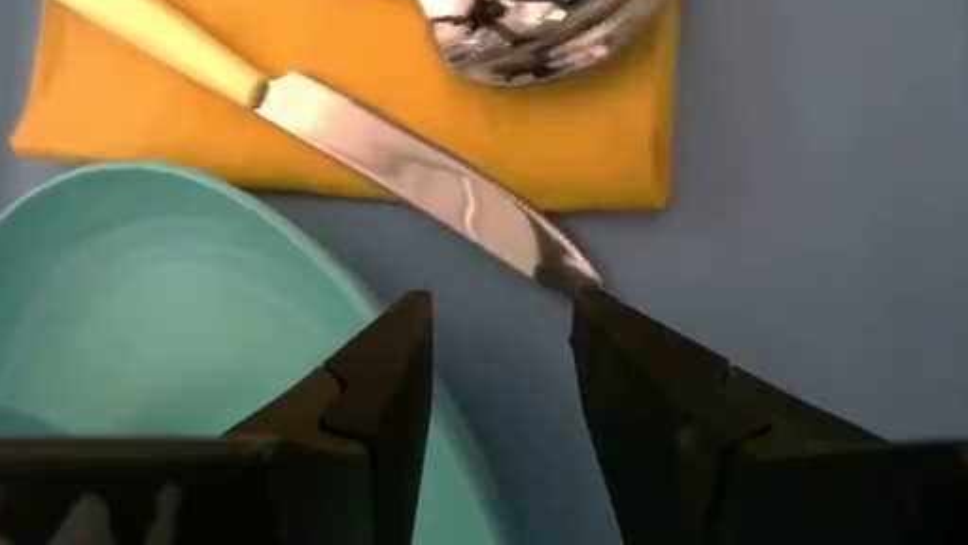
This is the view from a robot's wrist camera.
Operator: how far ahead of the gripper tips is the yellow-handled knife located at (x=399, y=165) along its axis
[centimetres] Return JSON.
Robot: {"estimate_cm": 4.5}
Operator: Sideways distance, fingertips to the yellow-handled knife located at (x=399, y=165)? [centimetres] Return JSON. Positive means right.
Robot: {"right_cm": -2.0}
